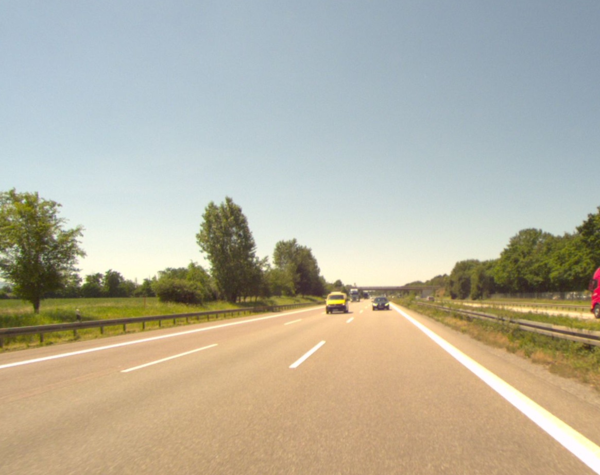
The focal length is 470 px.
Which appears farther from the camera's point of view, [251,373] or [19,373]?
[19,373]

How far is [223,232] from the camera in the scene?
58.4 m

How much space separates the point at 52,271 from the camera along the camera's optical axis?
2975cm

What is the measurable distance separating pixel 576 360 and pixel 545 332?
242cm

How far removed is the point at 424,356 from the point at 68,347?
13868 millimetres

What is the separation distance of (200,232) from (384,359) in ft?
172

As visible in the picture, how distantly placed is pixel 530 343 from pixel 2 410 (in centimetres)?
1100

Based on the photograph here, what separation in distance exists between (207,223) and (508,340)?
49745mm

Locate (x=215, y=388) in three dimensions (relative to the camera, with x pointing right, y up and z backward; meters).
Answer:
(-1.54, -2.89, -9.03)

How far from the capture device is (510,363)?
10.0m

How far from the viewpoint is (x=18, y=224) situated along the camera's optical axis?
2531 cm

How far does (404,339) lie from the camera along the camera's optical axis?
16233 mm

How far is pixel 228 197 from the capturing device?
60597 millimetres

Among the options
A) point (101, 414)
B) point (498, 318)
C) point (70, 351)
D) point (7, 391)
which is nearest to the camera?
point (101, 414)

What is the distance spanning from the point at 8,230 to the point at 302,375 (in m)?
19.9

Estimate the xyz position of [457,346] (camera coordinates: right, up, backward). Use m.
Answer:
(4.90, -3.32, -13.57)

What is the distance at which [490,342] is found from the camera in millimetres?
13916

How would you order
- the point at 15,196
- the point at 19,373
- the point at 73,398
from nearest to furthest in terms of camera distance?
the point at 73,398
the point at 19,373
the point at 15,196

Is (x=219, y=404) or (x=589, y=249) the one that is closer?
(x=219, y=404)

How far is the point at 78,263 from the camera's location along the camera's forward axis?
3099 cm

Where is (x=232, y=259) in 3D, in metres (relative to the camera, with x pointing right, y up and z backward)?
(-7.77, -3.06, -60.49)

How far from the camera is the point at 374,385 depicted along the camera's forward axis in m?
8.31

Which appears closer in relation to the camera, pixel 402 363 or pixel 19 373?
pixel 402 363
